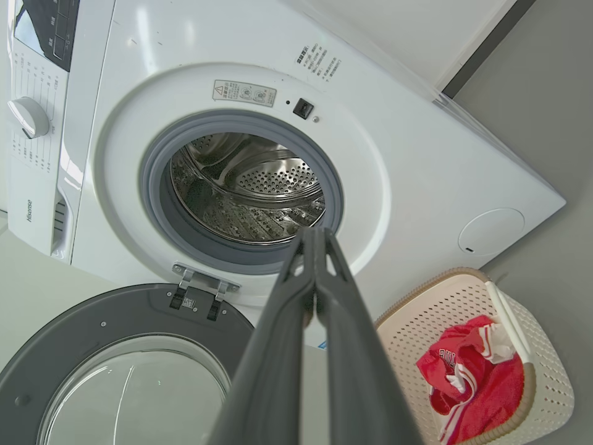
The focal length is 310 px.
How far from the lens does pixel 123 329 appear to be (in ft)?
1.774

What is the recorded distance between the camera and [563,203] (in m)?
0.485

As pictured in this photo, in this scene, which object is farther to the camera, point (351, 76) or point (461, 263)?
point (461, 263)

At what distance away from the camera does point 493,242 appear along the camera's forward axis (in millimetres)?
541

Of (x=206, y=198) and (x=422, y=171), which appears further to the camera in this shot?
(x=206, y=198)

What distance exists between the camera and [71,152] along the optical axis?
0.463 metres

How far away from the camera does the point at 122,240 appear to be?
57.6 centimetres

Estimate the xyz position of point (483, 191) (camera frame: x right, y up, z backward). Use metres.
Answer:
(0.297, 0.050, -0.470)

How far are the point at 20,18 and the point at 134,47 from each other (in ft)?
0.484

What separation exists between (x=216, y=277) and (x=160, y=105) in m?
0.364

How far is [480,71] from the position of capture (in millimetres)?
870

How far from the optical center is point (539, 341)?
40.2 centimetres

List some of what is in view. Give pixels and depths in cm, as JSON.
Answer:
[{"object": "door", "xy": [101, 365], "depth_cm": 50.3}]

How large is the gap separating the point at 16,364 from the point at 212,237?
366 mm

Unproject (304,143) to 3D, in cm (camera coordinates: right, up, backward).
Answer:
(1.1, 11.6, -44.8)

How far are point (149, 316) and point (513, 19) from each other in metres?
1.165

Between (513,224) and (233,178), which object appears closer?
(513,224)

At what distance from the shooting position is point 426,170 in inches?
17.66
